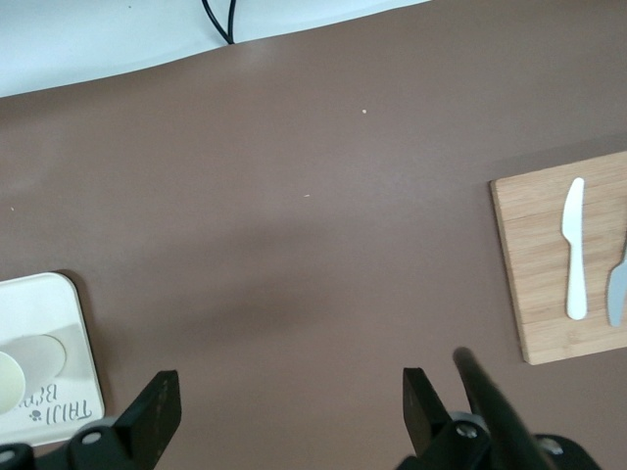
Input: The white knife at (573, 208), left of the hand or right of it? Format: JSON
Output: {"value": "right"}
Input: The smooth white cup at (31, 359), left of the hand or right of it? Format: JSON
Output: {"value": "left"}
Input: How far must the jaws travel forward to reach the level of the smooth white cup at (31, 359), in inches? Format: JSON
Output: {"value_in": 10.7}
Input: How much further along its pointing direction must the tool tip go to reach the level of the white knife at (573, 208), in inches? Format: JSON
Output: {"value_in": 11.8}
